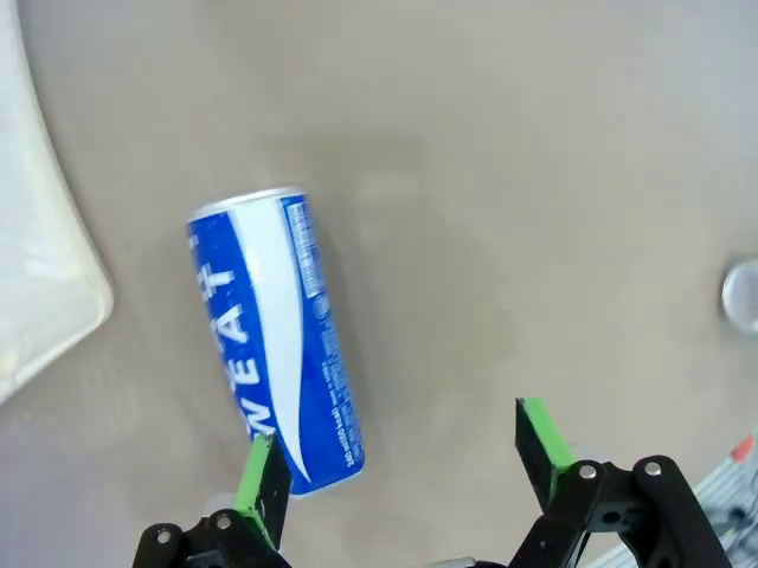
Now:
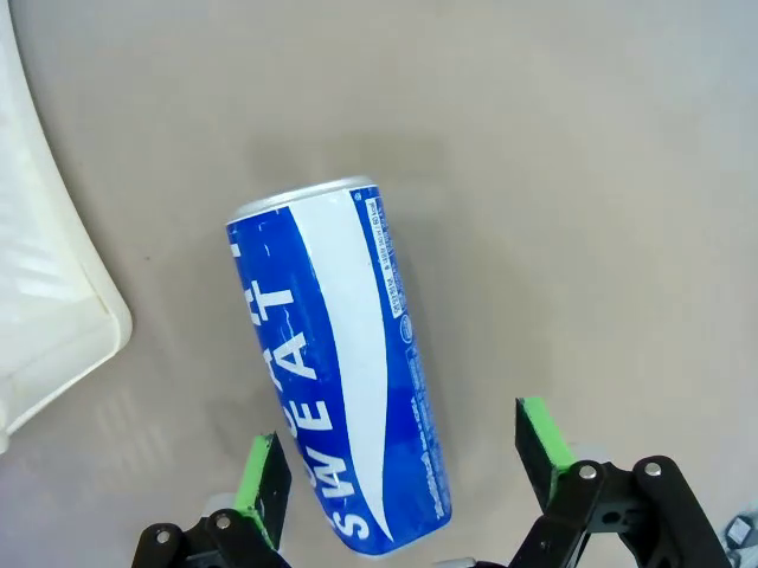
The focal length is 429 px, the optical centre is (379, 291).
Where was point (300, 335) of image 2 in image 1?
[236, 307]
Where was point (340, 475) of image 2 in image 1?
[266, 421]
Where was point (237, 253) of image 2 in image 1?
[192, 245]
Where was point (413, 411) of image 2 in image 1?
[324, 372]
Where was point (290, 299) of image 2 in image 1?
[230, 279]
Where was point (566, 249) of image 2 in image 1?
[476, 248]
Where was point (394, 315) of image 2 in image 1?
[309, 295]
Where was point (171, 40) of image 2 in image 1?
[151, 66]
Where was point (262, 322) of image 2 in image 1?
[209, 298]
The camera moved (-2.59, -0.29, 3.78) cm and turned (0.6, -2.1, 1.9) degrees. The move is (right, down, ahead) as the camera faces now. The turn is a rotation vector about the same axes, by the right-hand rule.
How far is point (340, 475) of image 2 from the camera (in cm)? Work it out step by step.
In image 1: (266, 421)
Lens distortion: too large to triangulate
Depth: about 13.1 cm
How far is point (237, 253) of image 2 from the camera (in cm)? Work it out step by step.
In image 1: (192, 245)
Lens distortion: too large to triangulate
Depth: about 12.6 cm
